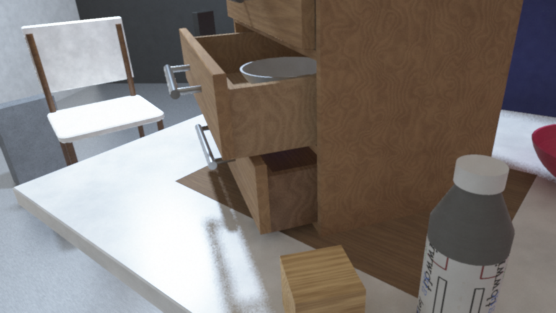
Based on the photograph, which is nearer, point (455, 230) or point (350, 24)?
point (455, 230)

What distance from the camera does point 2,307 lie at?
1.371m

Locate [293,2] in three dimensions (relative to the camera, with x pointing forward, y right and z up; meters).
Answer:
(0.349, 0.014, 0.137)

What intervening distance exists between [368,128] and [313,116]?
57 mm

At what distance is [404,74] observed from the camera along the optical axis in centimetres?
37.5

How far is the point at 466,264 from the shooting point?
0.251m

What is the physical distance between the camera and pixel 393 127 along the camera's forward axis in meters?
0.395

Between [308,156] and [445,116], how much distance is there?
0.711 feet

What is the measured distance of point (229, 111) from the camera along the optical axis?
35.1 centimetres

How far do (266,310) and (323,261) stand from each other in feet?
0.236

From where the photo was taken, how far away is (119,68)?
1967 millimetres

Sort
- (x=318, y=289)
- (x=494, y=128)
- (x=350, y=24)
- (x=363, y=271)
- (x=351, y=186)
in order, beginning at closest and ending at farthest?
(x=318, y=289)
(x=350, y=24)
(x=363, y=271)
(x=351, y=186)
(x=494, y=128)

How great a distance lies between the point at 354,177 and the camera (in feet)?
1.332

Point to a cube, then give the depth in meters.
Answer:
[321,282], 0.291 meters

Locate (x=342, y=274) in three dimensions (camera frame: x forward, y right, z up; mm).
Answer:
(297, 49, -90)

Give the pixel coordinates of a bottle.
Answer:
(468,241)

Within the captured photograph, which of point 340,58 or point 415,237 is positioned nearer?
point 340,58

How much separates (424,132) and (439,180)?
0.069 meters

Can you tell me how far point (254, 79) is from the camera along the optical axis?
52.2 centimetres
